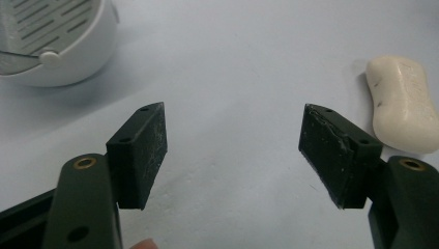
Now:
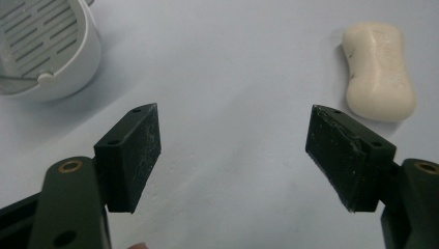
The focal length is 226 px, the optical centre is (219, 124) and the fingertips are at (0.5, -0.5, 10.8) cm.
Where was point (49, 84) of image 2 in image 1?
[52, 65]
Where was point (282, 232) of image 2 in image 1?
out of view
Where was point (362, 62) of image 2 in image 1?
[390, 91]
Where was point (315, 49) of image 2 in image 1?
[338, 74]
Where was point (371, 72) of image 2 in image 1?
[400, 101]
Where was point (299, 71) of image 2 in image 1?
[324, 92]
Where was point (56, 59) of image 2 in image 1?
[64, 39]
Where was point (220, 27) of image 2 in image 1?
[243, 38]
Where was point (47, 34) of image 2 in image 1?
[58, 11]
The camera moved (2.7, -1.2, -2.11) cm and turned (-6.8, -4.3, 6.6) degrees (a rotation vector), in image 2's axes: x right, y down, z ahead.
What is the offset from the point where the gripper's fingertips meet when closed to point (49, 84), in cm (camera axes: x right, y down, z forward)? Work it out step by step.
Same point in image 1: (52, 65)
Lens distortion: small
Without the rotation = (52, 65) rotated by (6.8, 4.3, -6.6) degrees = (65, 58)
Parallax in y = 58 - 84 = -26 px
Pixels from centre = 58 - 124 = -66 px
Depth = (focal length * move down - pixels from centre * move ahead) / parallax = (226 * (-1.2) - (-66) * (-2.11)) / (-26) = (-271.2 - 139.26) / (-26) = -410.46 / (-26) = 15.8 cm
Right of the camera: about -12.1 cm
Down from the camera: about -2.8 cm
From the fingertips = (right, down, depth) - fingertips = (-12.1, -2.8, 15.8) - (0.5, -0.5, 10.8) = (-12.6, -2.3, 5.0) cm
Between the fingers? no
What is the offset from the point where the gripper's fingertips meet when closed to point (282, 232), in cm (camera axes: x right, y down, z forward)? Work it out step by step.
Same point in image 1: out of view, so can't triangulate
Depth by eye: about 15.9 cm
Right of the camera = (x - centre x) * depth / focal length = (282 - 219) * 15.9 / 226 = 4.4 cm
Down from the camera = (y - centre y) * depth / focal length = (232 - 124) * 15.9 / 226 = 7.6 cm
From the fingertips = (right, down, depth) - fingertips = (4.4, 7.6, 15.9) - (0.5, -0.5, 10.8) = (3.9, 8.1, 5.1) cm
Between the fingers? no
